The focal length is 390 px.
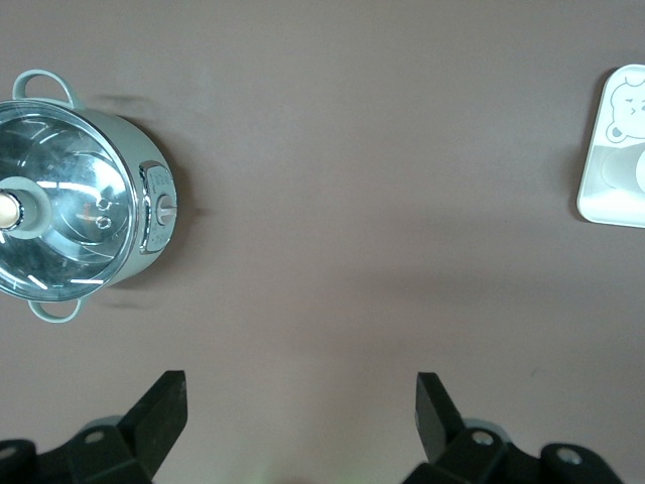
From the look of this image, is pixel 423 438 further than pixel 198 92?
No

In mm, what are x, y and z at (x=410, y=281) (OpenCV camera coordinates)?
(132, 55, 610)

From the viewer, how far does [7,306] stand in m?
0.631

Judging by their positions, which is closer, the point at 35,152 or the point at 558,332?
the point at 35,152

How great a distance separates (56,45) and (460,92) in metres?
0.581

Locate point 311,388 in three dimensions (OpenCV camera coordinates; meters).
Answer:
(-0.023, 0.237, 0.648)

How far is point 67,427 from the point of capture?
2.206 feet

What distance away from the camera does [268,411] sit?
65.9cm

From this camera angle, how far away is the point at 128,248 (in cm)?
47.5

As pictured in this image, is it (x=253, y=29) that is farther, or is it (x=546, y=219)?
(x=546, y=219)

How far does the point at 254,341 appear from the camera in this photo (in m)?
0.635

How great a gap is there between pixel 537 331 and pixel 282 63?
1.859 feet

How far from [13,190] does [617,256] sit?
0.807m

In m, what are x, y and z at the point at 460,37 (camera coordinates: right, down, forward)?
(0.188, -0.291, 0.541)

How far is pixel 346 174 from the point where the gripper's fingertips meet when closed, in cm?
45.1

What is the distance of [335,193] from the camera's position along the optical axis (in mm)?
586

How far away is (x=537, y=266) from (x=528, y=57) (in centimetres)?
30.5

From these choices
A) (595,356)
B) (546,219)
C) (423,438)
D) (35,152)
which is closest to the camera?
(423,438)

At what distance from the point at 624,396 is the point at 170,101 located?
85.3cm

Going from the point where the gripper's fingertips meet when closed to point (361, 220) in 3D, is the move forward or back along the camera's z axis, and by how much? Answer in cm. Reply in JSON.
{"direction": "forward", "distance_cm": 42.9}

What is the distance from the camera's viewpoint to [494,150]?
1.869ft

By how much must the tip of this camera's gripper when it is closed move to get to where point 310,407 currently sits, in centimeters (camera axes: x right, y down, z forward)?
(-1.5, 21.0, 49.1)

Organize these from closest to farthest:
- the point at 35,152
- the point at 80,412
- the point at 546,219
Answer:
the point at 35,152
the point at 546,219
the point at 80,412

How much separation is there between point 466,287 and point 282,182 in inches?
12.88

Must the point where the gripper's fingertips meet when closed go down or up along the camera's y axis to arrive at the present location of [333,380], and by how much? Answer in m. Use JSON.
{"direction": "down", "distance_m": 0.160}

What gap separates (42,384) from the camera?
2.159 feet

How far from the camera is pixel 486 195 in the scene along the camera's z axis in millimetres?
582
